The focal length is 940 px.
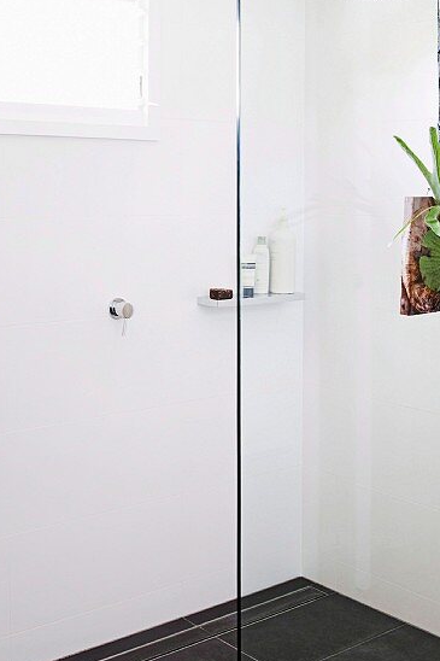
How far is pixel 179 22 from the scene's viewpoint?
3.04 metres

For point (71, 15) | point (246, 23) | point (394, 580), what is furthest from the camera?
point (71, 15)

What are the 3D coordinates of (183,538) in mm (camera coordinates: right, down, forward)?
(-125, 705, 3281)

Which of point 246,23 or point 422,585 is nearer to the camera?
point 246,23

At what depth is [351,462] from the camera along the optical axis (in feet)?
6.78

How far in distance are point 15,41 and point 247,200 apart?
51.8 inches

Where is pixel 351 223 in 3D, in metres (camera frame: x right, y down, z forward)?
(0.28, -0.23, 2.00)

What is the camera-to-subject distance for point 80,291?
115 inches

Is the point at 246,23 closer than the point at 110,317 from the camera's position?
Yes

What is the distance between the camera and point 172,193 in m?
3.10

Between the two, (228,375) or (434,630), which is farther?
(228,375)

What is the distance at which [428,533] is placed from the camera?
2210 mm

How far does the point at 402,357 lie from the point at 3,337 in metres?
1.24

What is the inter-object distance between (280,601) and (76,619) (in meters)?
1.32

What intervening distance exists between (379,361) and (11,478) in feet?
4.24

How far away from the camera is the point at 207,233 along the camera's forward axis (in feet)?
10.5

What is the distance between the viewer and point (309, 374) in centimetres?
201

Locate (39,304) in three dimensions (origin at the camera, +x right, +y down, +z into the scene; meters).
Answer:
(-0.55, -0.08, 2.83)

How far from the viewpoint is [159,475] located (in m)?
3.20

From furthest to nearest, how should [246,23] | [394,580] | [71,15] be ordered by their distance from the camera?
[71,15] > [394,580] > [246,23]

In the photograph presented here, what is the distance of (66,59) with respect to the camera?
2861mm

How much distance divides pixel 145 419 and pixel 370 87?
152 cm

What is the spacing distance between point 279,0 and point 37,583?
6.37 feet
